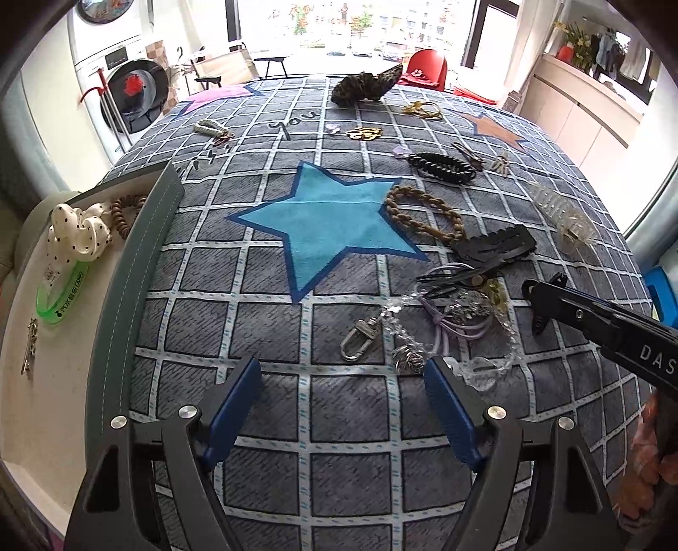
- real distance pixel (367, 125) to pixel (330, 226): 0.17 m
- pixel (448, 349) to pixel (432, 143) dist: 0.23 m
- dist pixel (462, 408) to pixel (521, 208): 0.22 m
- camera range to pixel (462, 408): 0.08 m
